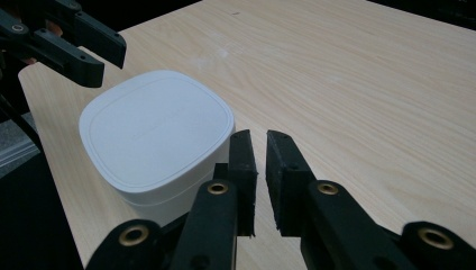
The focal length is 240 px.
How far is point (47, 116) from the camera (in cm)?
31.6
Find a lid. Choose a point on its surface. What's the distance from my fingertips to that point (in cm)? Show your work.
Where the fingertips would meet: at (256, 149), depth ~ 11.2 cm
Lid: at (156, 123), depth ~ 13.2 cm
Forward = object depth - fingertip depth = 13.2 - 11.2 = 2.0 cm
Right of the fingertips ~ -5.3 cm
Down from the fingertips ~ -1.3 cm
Distance = sqrt(forward**2 + right**2 + down**2) = sqrt(2.0**2 + (-5.3)**2 + (-1.3)**2) = 5.8 cm
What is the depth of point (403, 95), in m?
0.297
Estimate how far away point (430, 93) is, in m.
0.296
